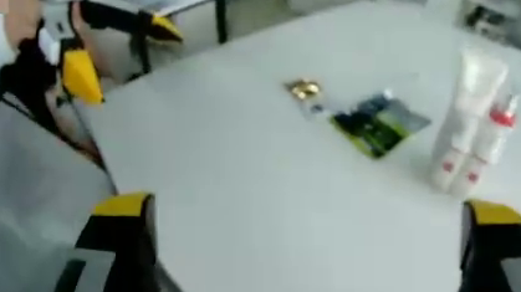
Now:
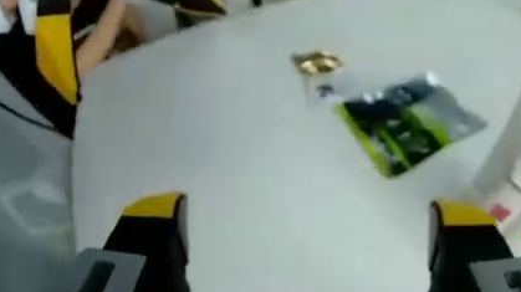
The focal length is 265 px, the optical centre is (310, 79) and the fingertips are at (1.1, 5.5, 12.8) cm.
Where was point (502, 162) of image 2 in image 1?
[445, 139]
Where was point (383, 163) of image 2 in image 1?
[367, 152]
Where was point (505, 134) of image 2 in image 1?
[444, 125]
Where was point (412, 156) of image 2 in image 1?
[386, 145]
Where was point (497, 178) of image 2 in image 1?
[443, 148]
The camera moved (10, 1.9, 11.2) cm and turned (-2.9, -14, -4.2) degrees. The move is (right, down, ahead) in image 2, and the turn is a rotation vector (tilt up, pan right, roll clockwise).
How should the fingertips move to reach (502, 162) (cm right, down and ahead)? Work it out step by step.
Same point in image 1: (445, 139)
Lens distortion: too large to triangulate
Estimated depth ≈ 14.7 cm
Right of the camera ≈ 13.9 cm
Down from the camera ≈ 6.0 cm
Offset = (right, down, depth) − fingertips = (13.9, 6.0, 14.7) − (1.1, 5.5, 12.8) = (12.8, 0.5, 1.9) cm
Between the fingers? no
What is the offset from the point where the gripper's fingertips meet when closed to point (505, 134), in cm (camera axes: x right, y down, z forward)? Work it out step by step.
Same point in image 1: (444, 125)
Lens distortion: too large to triangulate
Estimated depth ≈ 15.7 cm
Right of the camera ≈ 14.8 cm
Down from the camera ≈ 4.2 cm
Offset = (right, down, depth) − fingertips = (14.8, 4.2, 15.7) − (1.1, 5.5, 12.8) = (13.7, -1.3, 2.9) cm
Between the fingers? no
